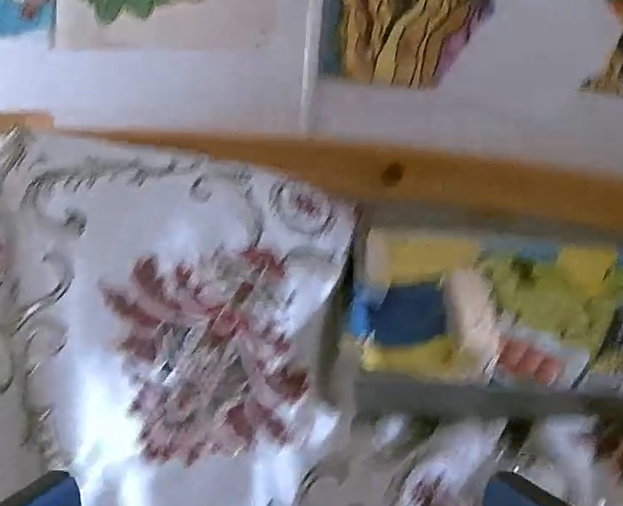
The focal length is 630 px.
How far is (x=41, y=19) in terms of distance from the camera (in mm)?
670

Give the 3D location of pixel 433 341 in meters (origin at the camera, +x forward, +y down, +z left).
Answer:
(0.490, 0.069, -0.097)

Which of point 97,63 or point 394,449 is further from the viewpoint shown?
point 97,63

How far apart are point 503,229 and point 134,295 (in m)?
0.386

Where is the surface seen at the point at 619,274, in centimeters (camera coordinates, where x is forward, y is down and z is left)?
(59.6, 1.5, -31.8)

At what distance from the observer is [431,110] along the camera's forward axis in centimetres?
66.9

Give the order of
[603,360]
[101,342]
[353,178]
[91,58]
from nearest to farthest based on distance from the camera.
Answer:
1. [101,342]
2. [603,360]
3. [353,178]
4. [91,58]

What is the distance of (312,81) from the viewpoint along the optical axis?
669 millimetres

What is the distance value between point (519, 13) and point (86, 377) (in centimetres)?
57.1

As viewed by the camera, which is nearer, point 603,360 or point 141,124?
point 603,360

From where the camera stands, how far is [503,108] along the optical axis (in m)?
0.661

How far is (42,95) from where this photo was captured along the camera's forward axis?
0.694 m

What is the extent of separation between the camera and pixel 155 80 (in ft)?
2.234

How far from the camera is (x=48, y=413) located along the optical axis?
12.16 inches

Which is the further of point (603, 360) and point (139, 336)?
point (603, 360)

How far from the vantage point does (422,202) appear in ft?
2.059

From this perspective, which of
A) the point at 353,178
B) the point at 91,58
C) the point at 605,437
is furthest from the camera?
the point at 91,58

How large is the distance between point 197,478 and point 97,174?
0.260 meters

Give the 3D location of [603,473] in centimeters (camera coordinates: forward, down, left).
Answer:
(37.6, 14.4, -20.1)

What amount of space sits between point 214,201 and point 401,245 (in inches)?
7.95

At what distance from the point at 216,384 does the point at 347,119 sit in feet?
1.235

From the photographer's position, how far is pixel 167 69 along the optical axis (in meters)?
0.677

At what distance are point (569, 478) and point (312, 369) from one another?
0.196m
